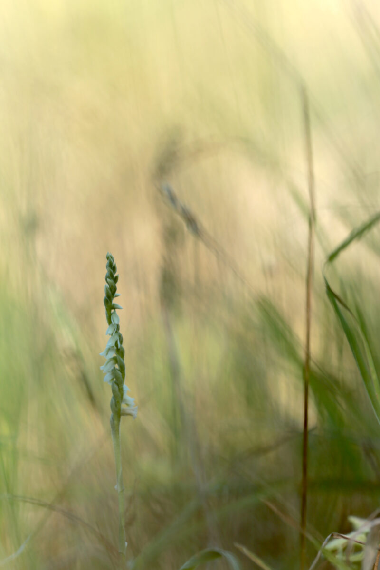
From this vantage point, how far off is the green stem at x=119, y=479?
10.4 inches
